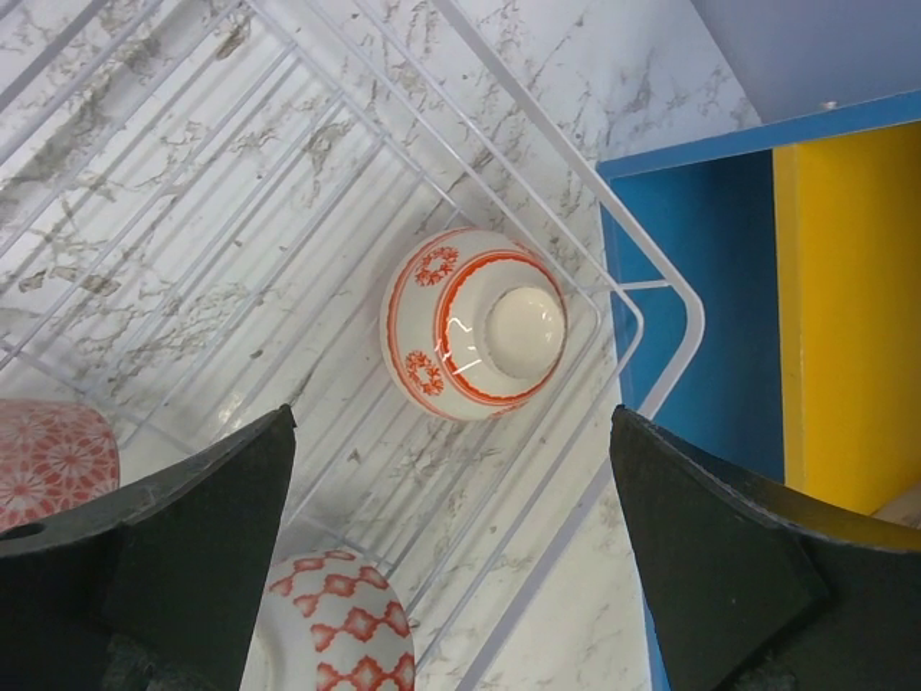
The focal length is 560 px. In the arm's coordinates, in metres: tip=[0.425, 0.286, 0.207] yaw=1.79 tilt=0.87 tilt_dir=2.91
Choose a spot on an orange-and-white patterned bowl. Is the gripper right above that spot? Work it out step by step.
Orange-and-white patterned bowl: pixel (471, 310)
Going straight down, the gripper lands at: (300, 353)
Offset right in the picture ≈ 0.068 m
Offset up in the picture ≈ 0.025 m
Picture right, in the arm's axes = (cos(yaw), sin(yaw)) = (cos(1.79), sin(1.79)) = (-0.217, 0.976)
Picture up, in the arm's axes = (-sin(yaw), cos(yaw)) = (-0.976, -0.217)
Move = offset right * picture right + offset up * picture up = 0.068 * (-0.217, 0.976) + 0.025 * (-0.976, -0.217) = (-0.039, 0.061) m
Target = tip + move = (0.425, 0.286) + (-0.039, 0.061) = (0.386, 0.347) m
Length of the move = sqrt((-0.039)^2 + 0.061^2) = 0.072 m
Lined up (within 0.02 m)? 0.072 >= 0.02, so no
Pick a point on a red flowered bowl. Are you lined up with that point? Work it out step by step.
Red flowered bowl: pixel (59, 454)
Going straight down, the gripper lands at: (300, 353)
Offset right in the picture ≈ -0.101 m
Offset up in the picture ≈ -0.018 m
Picture right, in the arm's axes = (cos(yaw), sin(yaw)) = (cos(1.79), sin(1.79)) = (-0.217, 0.976)
Picture up, in the arm's axes = (-sin(yaw), cos(yaw)) = (-0.976, -0.217)
Move = offset right * picture right + offset up * picture up = -0.101 * (-0.217, 0.976) + (-0.018) * (-0.976, -0.217) = (0.039, -0.095) m
Target = tip + move = (0.425, 0.286) + (0.039, -0.095) = (0.464, 0.191) m
Length of the move = sqrt(0.039^2 + (-0.095)^2) = 0.103 m
Lined up (within 0.02 m)? 0.103 >= 0.02, so no
